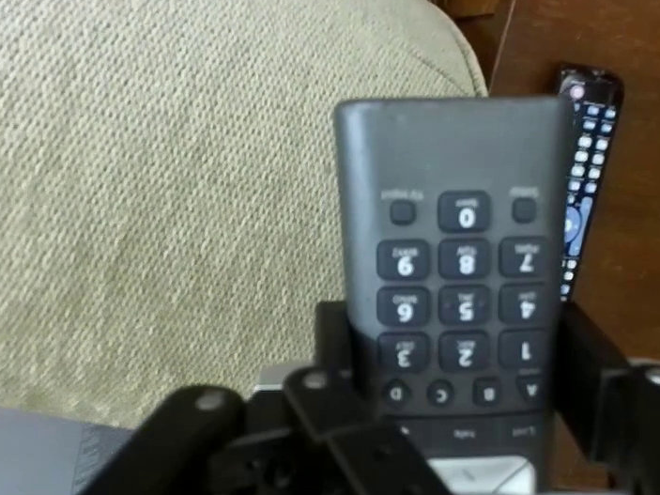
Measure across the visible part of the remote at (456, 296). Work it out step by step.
Actual size ≈ 4.6 cm
Edge pixels: (345, 299), (556, 294)
Size in pixels = sqrt((556 - 345)^2 + (299 - 294)^2) = 211 px
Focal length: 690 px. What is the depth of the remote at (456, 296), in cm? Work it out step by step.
Depth = focal length * actual size / size in pixels = 690 * 4.6 / 211 = 15.0 cm
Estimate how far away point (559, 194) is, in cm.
14.5
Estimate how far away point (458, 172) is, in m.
0.143
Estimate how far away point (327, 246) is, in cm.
31.1
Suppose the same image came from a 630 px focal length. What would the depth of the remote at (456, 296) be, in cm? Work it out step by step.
Depth = focal length * actual size / size in pixels = 630 * 4.6 / 211 = 13.7 cm
